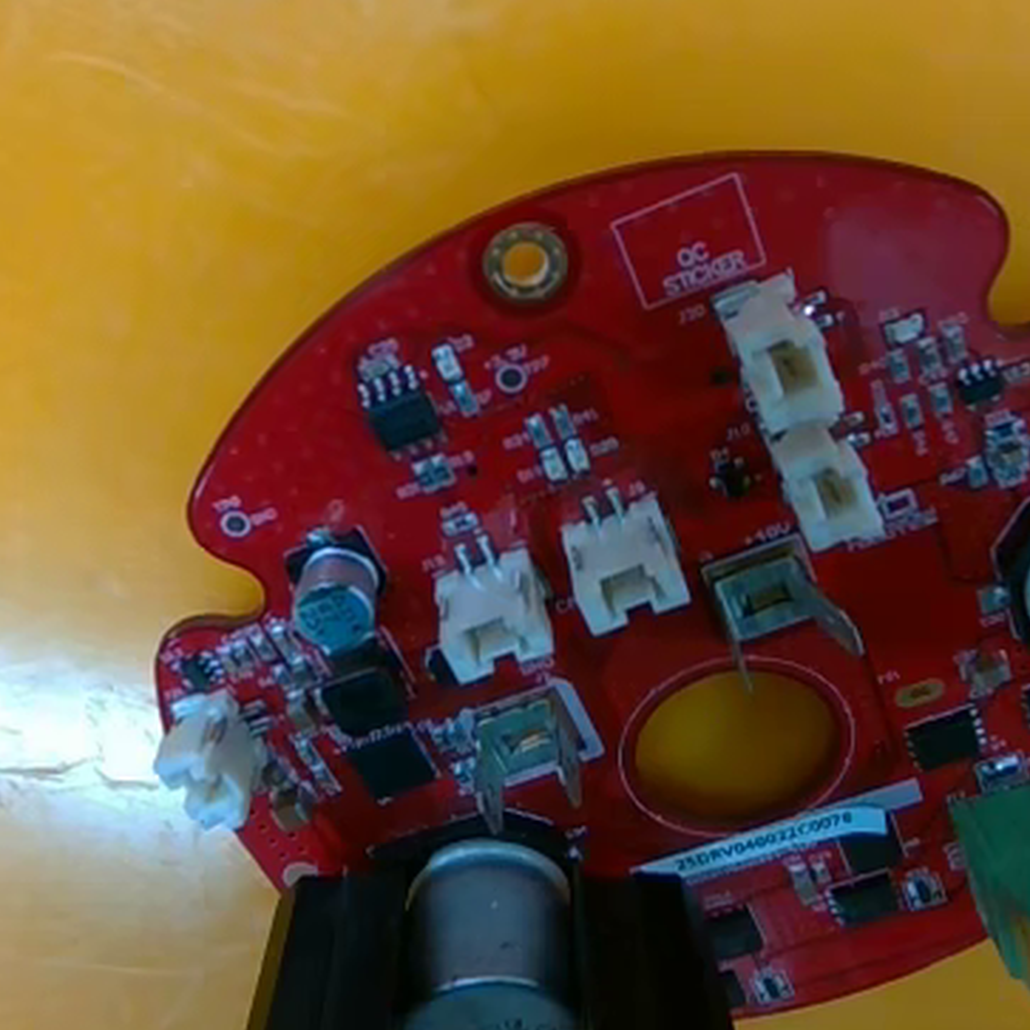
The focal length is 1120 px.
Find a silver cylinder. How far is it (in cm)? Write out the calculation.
Pixel: (486, 968)
Opposite edges: (408, 976), (572, 966)
Apparent size = sqrt((572 - 408)**2 + (976 - 966)**2) = 164 px
Real size ~ 1.4 cm
Depth = focal length * real size / apparent size = 1120 * 1.4 / 164 = 9.6 cm
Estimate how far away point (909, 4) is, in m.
0.09
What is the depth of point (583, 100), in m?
0.09
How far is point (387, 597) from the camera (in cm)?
9.4
